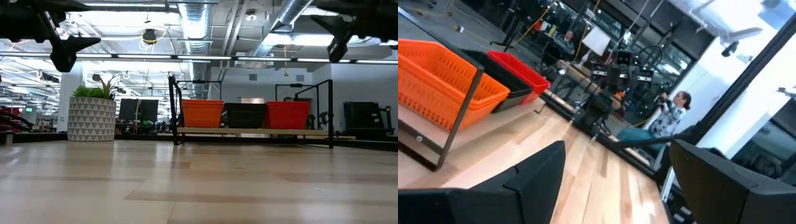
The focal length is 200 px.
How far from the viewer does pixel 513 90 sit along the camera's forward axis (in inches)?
19.49

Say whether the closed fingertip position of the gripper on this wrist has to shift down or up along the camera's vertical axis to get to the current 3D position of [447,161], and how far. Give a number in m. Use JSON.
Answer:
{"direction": "down", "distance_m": 0.055}

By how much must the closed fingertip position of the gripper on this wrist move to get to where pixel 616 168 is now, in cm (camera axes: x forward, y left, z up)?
(58.8, -5.1, -17.1)

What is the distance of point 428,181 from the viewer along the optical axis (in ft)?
0.895

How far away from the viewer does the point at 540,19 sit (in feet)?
13.063

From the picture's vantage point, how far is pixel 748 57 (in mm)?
4484

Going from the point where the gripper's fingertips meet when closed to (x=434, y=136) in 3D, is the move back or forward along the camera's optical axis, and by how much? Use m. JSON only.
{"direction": "forward", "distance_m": 0.165}

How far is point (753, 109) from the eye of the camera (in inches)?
164.14

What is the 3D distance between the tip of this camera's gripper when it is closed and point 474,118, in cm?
30.3

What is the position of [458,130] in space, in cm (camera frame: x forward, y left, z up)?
(30.9, 21.7, -2.5)

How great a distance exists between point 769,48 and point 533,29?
4142 millimetres

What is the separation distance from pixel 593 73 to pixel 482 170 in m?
0.384

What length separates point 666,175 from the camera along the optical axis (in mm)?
806

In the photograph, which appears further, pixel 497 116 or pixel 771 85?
pixel 771 85

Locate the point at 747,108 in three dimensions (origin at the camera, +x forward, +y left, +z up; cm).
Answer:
(418.5, -312.4, 12.7)

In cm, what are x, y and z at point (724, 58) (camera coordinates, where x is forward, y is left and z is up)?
(458.8, -289.3, 128.3)

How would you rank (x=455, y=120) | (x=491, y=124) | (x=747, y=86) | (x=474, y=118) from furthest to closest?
(x=747, y=86), (x=491, y=124), (x=474, y=118), (x=455, y=120)

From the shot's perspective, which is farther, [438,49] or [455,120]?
[438,49]

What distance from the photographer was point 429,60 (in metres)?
0.344

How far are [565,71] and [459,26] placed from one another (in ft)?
9.763

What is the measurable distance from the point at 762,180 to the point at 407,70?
36.7 centimetres

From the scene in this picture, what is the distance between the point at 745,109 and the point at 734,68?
3.431ft

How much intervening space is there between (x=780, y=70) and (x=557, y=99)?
15.487ft

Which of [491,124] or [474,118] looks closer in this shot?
[474,118]

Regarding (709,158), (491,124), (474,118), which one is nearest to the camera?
(709,158)

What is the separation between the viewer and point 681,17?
437.0 centimetres

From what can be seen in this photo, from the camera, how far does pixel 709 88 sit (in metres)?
4.688
